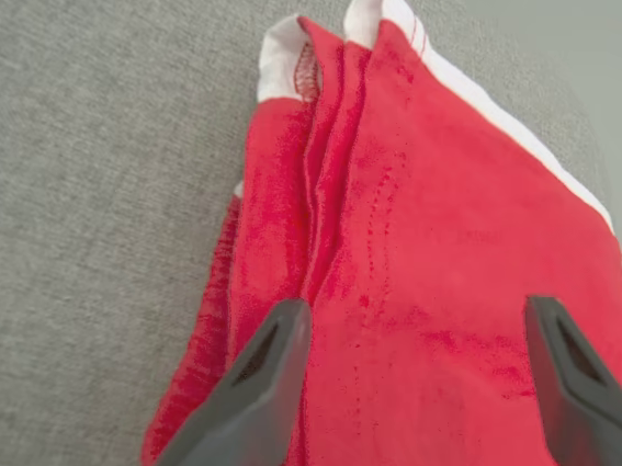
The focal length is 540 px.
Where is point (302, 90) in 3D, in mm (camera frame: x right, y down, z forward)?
(-2, -37, 144)

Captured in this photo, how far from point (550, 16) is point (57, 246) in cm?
53.6

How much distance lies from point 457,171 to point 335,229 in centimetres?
4.5

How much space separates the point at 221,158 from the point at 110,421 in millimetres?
73

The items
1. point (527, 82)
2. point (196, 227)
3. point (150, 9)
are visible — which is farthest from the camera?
point (527, 82)

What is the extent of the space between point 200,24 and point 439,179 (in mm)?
87

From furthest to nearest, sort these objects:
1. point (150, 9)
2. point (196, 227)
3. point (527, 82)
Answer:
point (527, 82) > point (150, 9) > point (196, 227)

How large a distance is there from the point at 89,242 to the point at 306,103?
6.1 centimetres

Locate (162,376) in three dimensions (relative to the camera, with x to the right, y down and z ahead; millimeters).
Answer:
(-33, 33, 126)

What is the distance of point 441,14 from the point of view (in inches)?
9.47

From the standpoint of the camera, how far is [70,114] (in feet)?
0.466

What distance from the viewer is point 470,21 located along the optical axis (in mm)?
250

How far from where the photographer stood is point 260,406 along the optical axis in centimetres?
8.1

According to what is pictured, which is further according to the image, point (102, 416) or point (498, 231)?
point (498, 231)

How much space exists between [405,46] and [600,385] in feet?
0.348

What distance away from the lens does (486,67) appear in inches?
9.46

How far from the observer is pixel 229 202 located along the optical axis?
0.497ft

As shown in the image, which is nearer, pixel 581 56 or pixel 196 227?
pixel 196 227

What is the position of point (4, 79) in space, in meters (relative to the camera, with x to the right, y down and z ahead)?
(-0.070, -0.035, 0.138)

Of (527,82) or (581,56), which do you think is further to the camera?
(581,56)

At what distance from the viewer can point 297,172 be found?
13.4 cm

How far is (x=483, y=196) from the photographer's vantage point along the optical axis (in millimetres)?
150

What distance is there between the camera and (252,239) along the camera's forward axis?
0.127 metres
